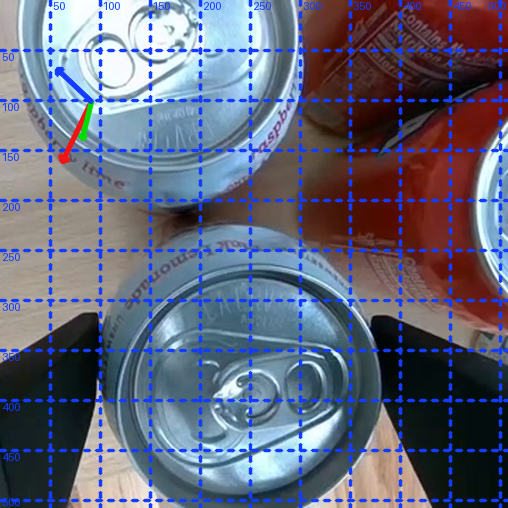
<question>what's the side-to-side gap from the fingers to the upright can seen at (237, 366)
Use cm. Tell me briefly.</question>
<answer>About 0.4 cm to the left, I think.</answer>
